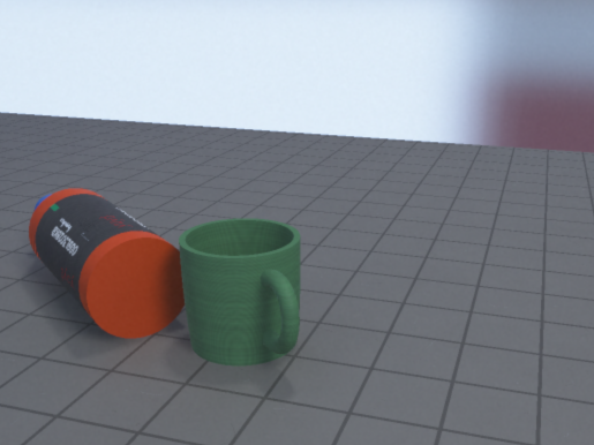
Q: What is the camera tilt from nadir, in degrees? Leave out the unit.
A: 72
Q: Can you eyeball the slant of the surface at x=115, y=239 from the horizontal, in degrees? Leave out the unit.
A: 15
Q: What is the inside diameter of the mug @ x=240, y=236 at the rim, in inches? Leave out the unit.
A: 2.5
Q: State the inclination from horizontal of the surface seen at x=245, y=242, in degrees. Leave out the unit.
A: 90
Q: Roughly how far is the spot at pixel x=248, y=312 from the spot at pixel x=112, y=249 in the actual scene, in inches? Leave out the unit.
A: 3.6
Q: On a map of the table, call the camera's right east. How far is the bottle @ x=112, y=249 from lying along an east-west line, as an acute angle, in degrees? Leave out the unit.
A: 57
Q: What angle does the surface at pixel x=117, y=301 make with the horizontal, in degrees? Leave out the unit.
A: 90
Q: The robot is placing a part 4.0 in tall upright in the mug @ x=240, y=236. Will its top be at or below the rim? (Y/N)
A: N
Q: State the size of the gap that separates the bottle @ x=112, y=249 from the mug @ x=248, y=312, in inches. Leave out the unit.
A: 0.3
